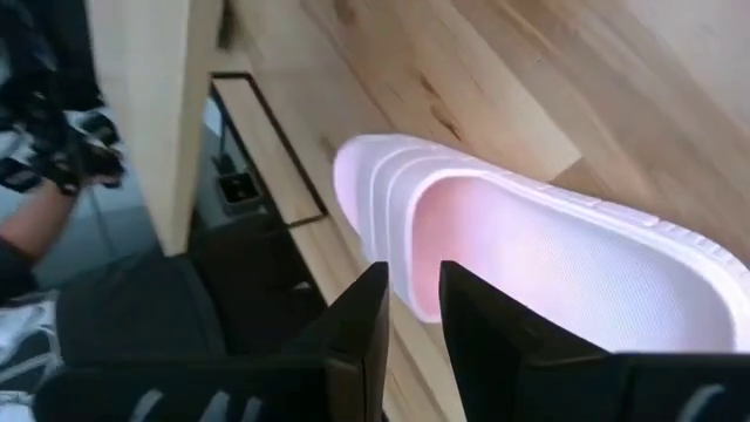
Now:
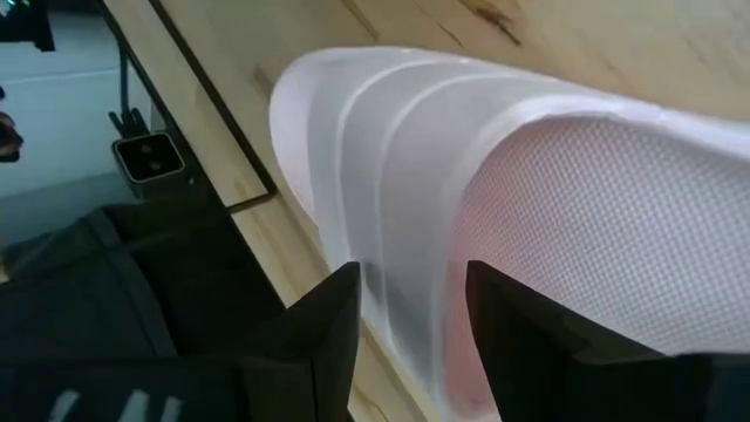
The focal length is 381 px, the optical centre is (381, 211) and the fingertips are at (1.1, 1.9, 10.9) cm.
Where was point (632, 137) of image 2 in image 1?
[489, 187]
